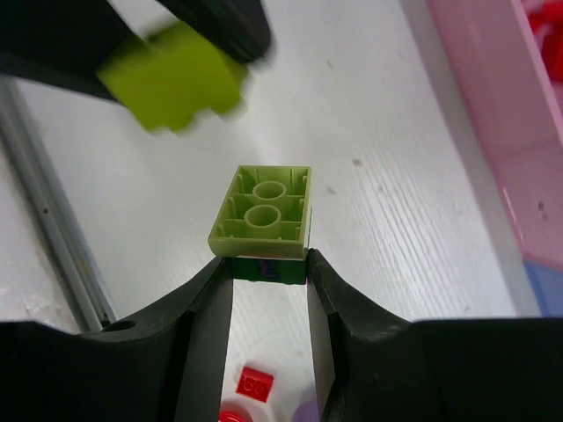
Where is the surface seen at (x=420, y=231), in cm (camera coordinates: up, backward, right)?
(-1.3, -24.2, 9.6)

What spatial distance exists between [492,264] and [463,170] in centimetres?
6.8

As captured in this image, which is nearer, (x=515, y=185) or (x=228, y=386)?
(x=515, y=185)

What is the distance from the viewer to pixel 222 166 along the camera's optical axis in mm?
249

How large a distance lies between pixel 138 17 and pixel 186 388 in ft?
0.860

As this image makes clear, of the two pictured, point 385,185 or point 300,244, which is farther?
point 385,185

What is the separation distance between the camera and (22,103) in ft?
0.840

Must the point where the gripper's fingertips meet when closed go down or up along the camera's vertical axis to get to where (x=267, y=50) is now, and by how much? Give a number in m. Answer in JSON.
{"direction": "up", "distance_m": 0.063}

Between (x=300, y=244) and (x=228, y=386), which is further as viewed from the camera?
(x=228, y=386)

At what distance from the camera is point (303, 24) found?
23.9 centimetres

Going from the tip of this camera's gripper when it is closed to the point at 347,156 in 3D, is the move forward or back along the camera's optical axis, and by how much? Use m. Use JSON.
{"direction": "forward", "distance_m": 0.094}

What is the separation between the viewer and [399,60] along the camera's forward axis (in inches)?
9.32

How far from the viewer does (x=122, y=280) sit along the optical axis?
25.9cm

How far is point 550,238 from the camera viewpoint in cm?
20.3

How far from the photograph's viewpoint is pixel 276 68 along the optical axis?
0.795 feet

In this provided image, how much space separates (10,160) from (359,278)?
0.900 ft

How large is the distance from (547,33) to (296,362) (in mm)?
276

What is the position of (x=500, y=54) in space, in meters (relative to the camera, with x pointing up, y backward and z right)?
(0.084, -0.182, 0.115)

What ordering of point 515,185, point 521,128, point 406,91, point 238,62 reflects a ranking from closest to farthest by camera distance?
point 238,62, point 521,128, point 515,185, point 406,91

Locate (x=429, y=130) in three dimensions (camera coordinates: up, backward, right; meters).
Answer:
(0.057, -0.238, 0.101)

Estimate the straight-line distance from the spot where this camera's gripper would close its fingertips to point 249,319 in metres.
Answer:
0.121

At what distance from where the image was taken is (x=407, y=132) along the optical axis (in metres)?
0.239

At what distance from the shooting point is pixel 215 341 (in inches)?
4.15

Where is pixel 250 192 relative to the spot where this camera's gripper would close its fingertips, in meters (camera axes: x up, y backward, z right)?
(0.028, -0.001, -0.009)

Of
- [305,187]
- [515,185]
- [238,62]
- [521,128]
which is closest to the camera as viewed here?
[238,62]

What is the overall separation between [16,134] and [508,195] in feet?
1.163

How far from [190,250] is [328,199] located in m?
0.107
